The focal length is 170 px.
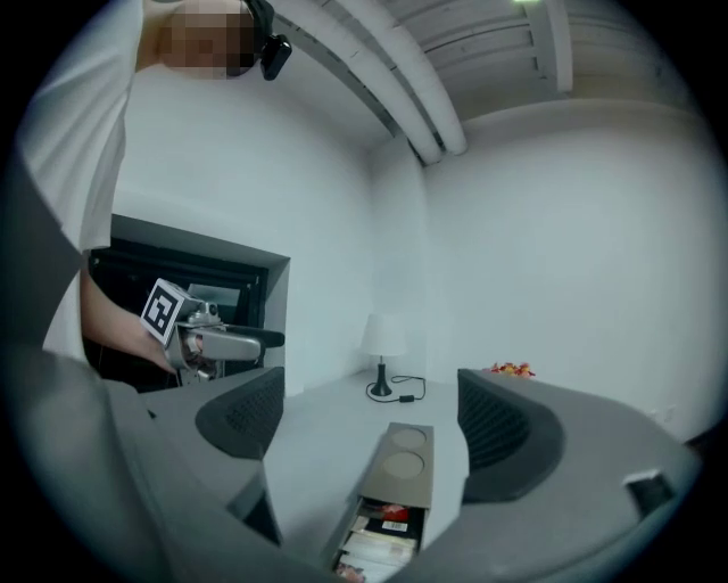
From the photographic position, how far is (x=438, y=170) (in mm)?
1194

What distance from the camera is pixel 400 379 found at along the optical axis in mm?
864

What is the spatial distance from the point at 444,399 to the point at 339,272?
0.817m

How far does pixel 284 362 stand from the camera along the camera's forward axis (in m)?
0.649

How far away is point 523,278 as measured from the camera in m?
0.776

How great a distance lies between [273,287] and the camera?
80.4 centimetres

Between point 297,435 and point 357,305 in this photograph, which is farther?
point 357,305

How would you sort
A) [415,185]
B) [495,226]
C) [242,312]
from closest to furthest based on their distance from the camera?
1. [242,312]
2. [495,226]
3. [415,185]

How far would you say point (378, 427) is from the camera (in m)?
0.451

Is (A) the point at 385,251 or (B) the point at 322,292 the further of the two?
(A) the point at 385,251

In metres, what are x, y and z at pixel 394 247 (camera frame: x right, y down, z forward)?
(0.198, -0.270, 1.129)

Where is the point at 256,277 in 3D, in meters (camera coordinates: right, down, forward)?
(-0.579, -0.056, 0.825)

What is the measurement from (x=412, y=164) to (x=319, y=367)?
1493 millimetres

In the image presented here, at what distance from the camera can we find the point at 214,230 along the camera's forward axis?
476 mm

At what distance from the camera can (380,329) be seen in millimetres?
697

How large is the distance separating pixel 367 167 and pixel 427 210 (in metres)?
0.697

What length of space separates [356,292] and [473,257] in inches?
30.95
